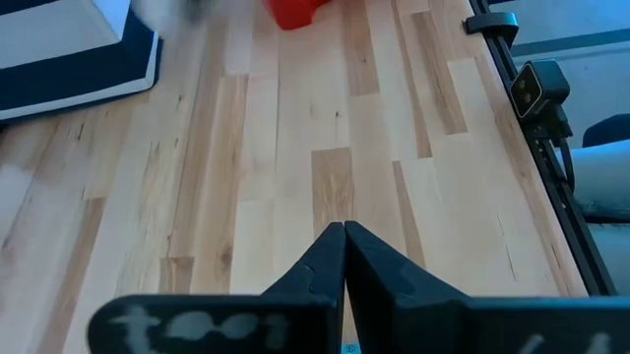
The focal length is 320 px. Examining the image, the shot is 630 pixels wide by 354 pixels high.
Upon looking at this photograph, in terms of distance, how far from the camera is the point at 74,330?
0.330 meters

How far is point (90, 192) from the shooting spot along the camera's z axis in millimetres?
412

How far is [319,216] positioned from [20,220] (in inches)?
15.56

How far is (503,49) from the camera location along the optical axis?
1.328ft

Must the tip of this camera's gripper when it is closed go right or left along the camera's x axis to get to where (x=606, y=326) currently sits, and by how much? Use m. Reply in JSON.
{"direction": "right", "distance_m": 0.022}

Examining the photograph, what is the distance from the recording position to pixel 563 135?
11.89 inches

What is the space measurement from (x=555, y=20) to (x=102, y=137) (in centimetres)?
193.9

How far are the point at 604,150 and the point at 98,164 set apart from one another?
2.775ft

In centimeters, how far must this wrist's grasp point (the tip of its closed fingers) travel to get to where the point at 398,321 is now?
5.4

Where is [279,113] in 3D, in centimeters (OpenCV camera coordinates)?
(-5.0, -8.8, 41.8)

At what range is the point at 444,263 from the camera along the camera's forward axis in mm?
299

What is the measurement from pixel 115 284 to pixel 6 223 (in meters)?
0.204

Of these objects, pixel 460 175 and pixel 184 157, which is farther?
pixel 184 157

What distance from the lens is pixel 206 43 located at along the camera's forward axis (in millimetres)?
512

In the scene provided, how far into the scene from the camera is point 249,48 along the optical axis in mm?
488

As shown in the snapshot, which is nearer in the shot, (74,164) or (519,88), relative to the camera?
(519,88)

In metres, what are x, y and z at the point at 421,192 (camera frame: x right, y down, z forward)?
(0.110, 0.013, 0.335)

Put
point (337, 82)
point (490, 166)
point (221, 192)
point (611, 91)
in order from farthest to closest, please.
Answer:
point (611, 91)
point (337, 82)
point (221, 192)
point (490, 166)

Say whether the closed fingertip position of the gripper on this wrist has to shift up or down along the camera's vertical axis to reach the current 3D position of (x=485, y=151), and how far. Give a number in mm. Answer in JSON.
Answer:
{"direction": "up", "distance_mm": 50}

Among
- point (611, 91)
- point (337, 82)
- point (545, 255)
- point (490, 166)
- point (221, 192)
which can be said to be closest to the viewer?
point (545, 255)

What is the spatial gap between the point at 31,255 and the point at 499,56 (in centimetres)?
63.0

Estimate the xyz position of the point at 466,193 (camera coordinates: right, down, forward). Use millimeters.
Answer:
(153, 13, 326)

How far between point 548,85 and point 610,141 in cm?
51.2

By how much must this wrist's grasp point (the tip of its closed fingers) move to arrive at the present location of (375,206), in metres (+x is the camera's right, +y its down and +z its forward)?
(0.051, 0.008, 0.227)

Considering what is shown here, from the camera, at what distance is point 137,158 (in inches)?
16.70

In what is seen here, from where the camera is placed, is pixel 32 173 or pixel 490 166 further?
pixel 32 173

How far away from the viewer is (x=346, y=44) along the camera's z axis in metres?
0.456
